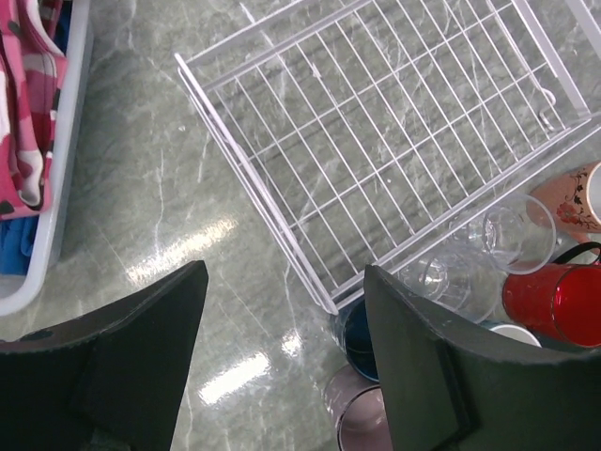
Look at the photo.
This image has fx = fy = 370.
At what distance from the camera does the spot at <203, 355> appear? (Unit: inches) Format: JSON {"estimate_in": 16.4}
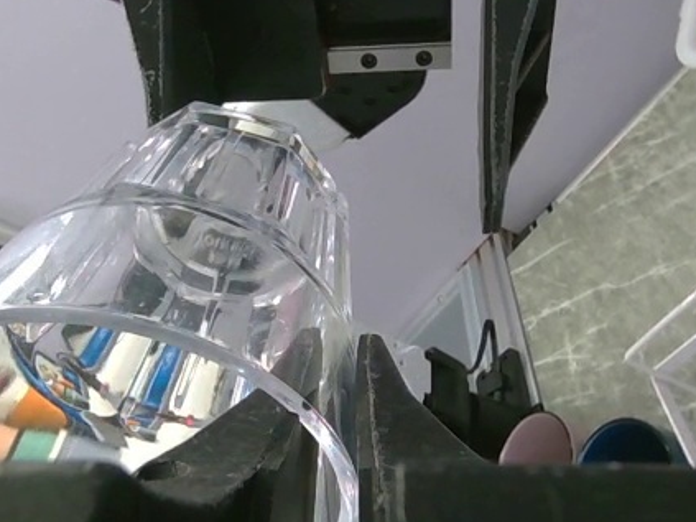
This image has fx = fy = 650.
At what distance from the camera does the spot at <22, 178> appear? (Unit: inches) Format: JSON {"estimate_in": 32.3}
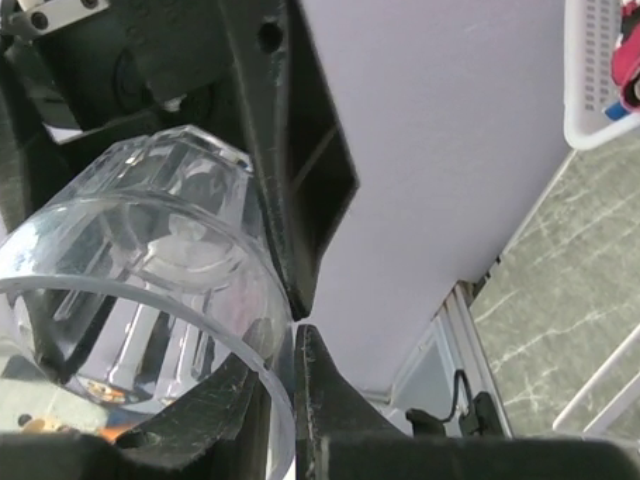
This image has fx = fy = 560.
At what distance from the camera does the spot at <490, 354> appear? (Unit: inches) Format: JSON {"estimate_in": 29.2}
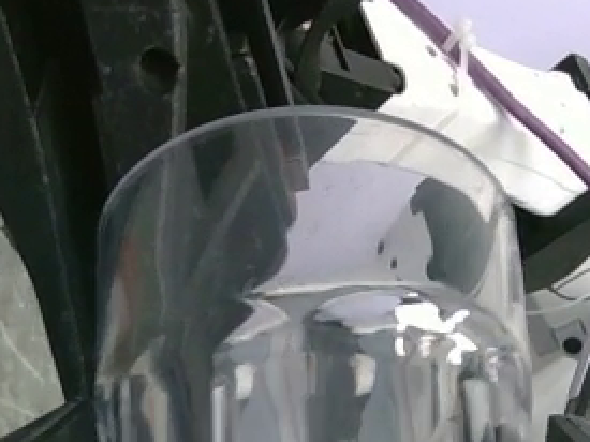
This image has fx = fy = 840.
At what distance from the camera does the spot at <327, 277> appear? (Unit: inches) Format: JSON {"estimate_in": 4.8}
